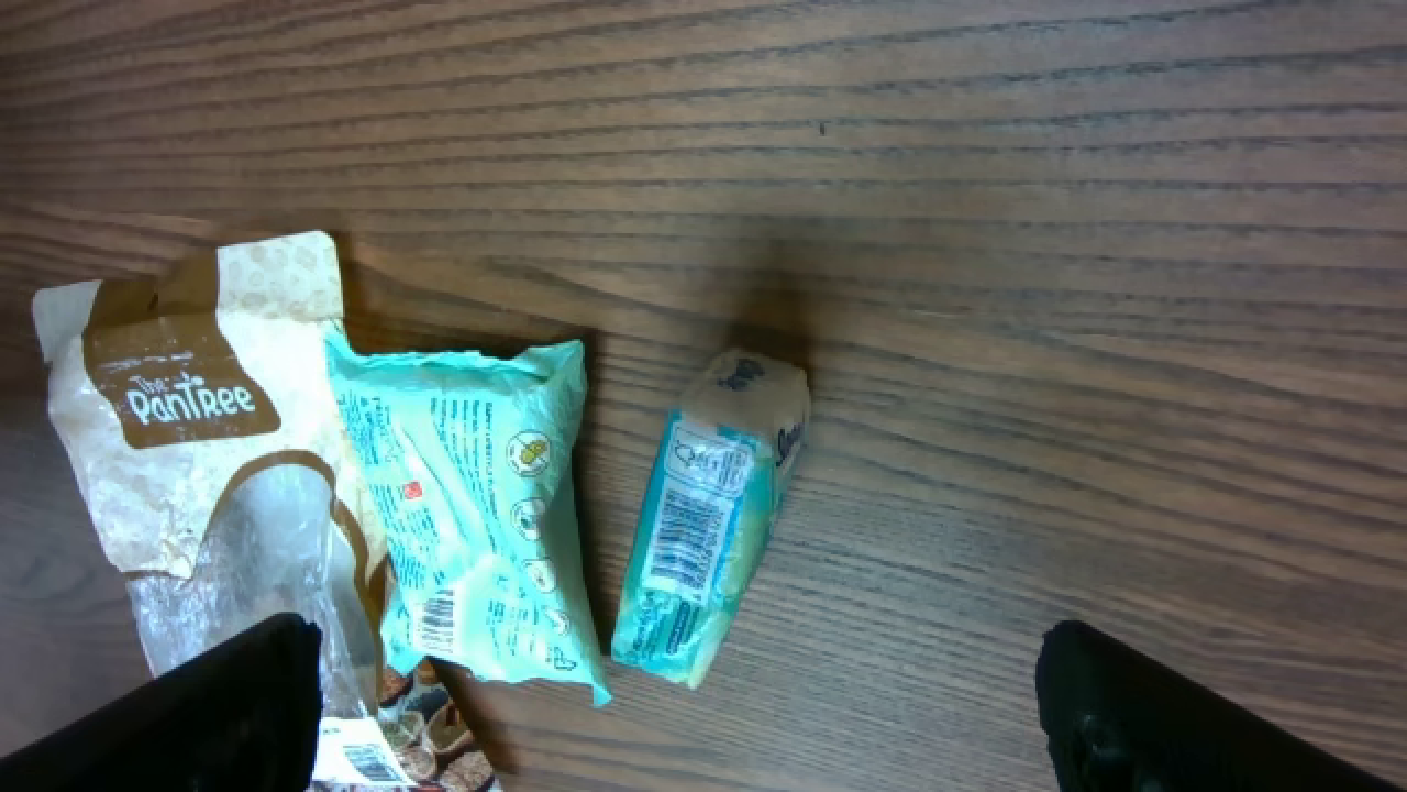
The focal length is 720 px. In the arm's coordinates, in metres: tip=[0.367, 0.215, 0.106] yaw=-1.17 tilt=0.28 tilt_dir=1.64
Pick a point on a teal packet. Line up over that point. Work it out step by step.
Teal packet: at (735, 432)
Spot straight below the gripper: (774, 462)
Gap right in the picture ≈ -0.008 m
Gap up in the picture ≈ 0.008 m
Picture right, in the arm's axes = (cos(yaw), sin(yaw)) = (cos(-1.17), sin(-1.17)) = (0.390, -0.921)
Picture up, in the arm's axes = (-sin(yaw), cos(yaw)) = (0.921, 0.390)
Move = gap right × picture right + gap up × picture up = -0.008 × (0.390, -0.921) + 0.008 × (0.921, 0.390) = (0.004, 0.010) m
Goal = tip + move = (0.367, 0.215) + (0.004, 0.010) = (0.371, 0.225) m
Length of the move = √(0.004² + 0.010²) = 0.011 m
Already lined up (within 0.02 m)? 0.011 < 0.02, so yes
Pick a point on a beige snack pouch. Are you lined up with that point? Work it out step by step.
Beige snack pouch: at (192, 405)
Spot straight below the gripper: (774, 462)
Gap right in the picture ≈ -0.212 m
Gap up in the picture ≈ -0.024 m, after correcting for the viewing angle (in raw pixels, the point is above the landing spot)
Picture right, in the arm's axes = (cos(yaw), sin(yaw)) = (cos(-1.17), sin(-1.17)) = (0.390, -0.921)
Picture up, in the arm's axes = (-sin(yaw), cos(yaw)) = (0.921, 0.390)
Move = gap right × picture right + gap up × picture up = -0.212 × (0.390, -0.921) + (-0.024) × (0.921, 0.390) = (-0.105, 0.186) m
Goal = tip + move = (0.367, 0.215) + (-0.105, 0.186) = (0.262, 0.401) m
Length of the move = √((-0.105)² + 0.186²) = 0.214 m
Lined up (within 0.02 m)? 0.214 ≥ 0.02, so no
